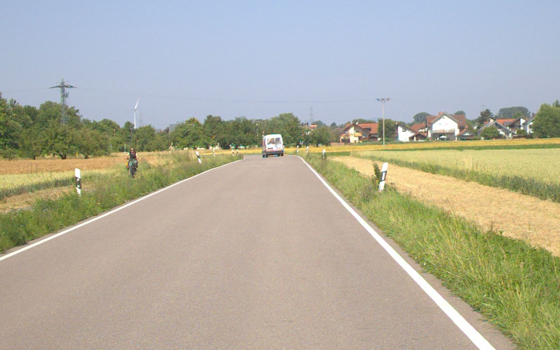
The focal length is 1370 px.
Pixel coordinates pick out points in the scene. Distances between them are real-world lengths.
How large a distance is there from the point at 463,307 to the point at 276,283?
2714 mm

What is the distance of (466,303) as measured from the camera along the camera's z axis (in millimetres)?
12958

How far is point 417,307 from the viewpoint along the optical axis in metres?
12.6

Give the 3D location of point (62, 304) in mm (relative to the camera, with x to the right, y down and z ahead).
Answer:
(-2136, 1262, 13441)

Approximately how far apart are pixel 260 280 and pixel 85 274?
2.58 metres

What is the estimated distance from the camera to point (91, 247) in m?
21.1

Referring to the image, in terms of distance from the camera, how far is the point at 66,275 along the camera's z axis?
1643 cm

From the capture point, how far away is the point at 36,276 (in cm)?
1636

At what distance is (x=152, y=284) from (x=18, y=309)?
2.02 meters

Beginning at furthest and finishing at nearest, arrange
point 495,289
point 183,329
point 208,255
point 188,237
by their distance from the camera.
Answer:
point 188,237, point 208,255, point 495,289, point 183,329

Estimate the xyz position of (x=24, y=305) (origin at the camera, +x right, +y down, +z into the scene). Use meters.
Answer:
(-2.49, 1.26, 13.32)

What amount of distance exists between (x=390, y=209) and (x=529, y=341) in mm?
15955

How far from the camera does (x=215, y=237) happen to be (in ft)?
70.8

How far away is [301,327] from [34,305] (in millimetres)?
3331

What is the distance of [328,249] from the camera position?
1896 cm

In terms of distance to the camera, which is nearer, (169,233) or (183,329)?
(183,329)

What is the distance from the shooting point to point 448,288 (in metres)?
14.3

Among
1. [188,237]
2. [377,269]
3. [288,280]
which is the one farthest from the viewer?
[188,237]

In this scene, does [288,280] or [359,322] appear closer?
[359,322]

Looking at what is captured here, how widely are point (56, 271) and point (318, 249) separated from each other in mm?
3825

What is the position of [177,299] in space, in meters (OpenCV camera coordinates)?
(-1.00, 1.21, 13.31)

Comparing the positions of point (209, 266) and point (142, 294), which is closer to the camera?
point (142, 294)

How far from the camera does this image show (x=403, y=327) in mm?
11240
